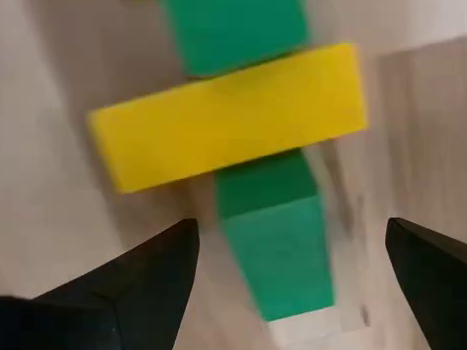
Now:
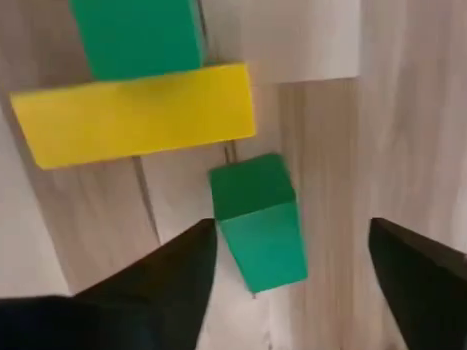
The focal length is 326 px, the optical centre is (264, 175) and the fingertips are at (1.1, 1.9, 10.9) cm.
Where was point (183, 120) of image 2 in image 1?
[280, 117]
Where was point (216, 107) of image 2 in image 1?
[318, 96]
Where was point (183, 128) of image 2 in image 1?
[280, 127]
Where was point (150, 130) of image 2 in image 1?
[243, 131]
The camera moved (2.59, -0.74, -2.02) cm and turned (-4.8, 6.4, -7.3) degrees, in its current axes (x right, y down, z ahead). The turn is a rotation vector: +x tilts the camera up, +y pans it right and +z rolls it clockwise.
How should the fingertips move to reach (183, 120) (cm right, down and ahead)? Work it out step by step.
Match in image 1: (280, 117)
Lens distortion: small
With the camera's turn undone = (280, 117) rotated by (4.8, -6.4, 7.3) degrees = (253, 89)
Parallax in x = 253 - 183 = 70 px
Pixels from centre = 253 - 264 = -11 px
Depth = (focal length * move right - pixels from centre * move ahead) / parallax = (326 * 2.59 - (-11) * (-2.02)) / 70 = (844.34 - 22.22) / 70 = 822.12 / 70 = 11.7 cm
Right of the camera = (x - centre x) * depth / focal length = (183 - 264) * 11.7 / 326 = -2.9 cm
Down from the camera = (y - centre y) * depth / focal length = (120 - 175) * 11.7 / 326 = -2.0 cm
Offset = (right, down, depth) - fingertips = (-2.9, -2.0, 11.7) - (1.1, 1.9, 10.9) = (-4.0, -3.9, 0.8) cm
Between the fingers? no
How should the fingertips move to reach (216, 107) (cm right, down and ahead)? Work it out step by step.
Match in image 1: (318, 96)
Lens distortion: small
With the camera's turn undone = (318, 96) rotated by (4.8, -6.4, 7.3) degrees = (293, 73)
Parallax in x = 293 - 216 = 77 px
Pixels from centre = 293 - 264 = 29 px
Depth = (focal length * move right - pixels from centre * move ahead) / parallax = (326 * 2.59 - 29 * (-2.02)) / 77 = (844.34 - (-58.58)) / 77 = 902.92 / 77 = 11.7 cm
Right of the camera = (x - centre x) * depth / focal length = (216 - 264) * 11.7 / 326 = -1.7 cm
Down from the camera = (y - centre y) * depth / focal length = (107 - 175) * 11.7 / 326 = -2.4 cm
Offset = (right, down, depth) - fingertips = (-1.7, -2.4, 11.7) - (1.1, 1.9, 10.9) = (-2.8, -4.3, 0.8) cm
Between the fingers? no
